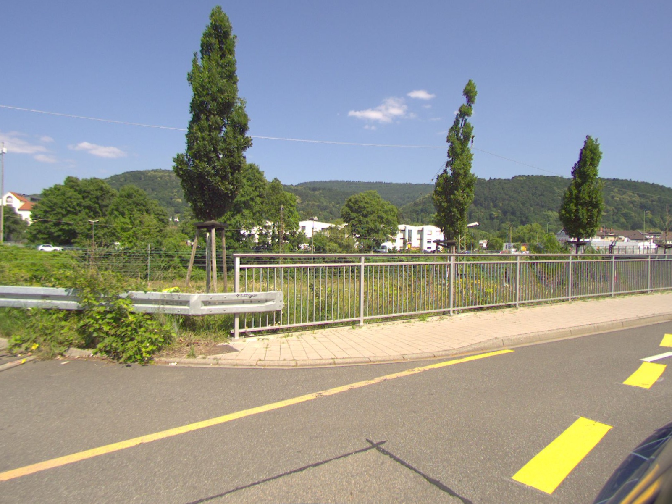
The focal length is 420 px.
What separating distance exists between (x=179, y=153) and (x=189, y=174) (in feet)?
1.49

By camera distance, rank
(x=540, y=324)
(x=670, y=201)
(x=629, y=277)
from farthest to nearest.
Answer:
(x=670, y=201)
(x=629, y=277)
(x=540, y=324)

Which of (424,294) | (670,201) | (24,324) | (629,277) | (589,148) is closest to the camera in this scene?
(24,324)

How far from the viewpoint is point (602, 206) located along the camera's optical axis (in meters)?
15.8

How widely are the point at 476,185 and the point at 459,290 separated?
3.33m

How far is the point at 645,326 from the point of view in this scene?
8829 millimetres

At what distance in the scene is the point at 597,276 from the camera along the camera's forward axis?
12884mm

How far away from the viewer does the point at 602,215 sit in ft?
52.2

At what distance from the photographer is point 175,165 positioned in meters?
8.19

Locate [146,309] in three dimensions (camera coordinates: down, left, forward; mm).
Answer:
(820, 2806, 5998)

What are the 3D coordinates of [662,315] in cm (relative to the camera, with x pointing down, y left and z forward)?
(140, -744, 1008)

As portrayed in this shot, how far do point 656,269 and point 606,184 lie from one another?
326 centimetres

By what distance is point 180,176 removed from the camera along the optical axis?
8224 mm

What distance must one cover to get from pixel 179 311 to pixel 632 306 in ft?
35.3

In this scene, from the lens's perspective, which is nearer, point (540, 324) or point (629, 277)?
point (540, 324)

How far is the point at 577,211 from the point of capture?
15965 millimetres

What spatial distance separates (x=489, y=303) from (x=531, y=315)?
1.63m

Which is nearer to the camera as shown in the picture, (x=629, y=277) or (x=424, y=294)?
(x=424, y=294)

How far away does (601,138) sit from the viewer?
16.0 meters

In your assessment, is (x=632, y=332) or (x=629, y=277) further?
(x=629, y=277)

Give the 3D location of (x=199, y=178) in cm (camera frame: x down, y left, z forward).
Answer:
(-137, 265, 793)

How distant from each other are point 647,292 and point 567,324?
879 cm

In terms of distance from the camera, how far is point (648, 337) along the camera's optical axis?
7.79 meters
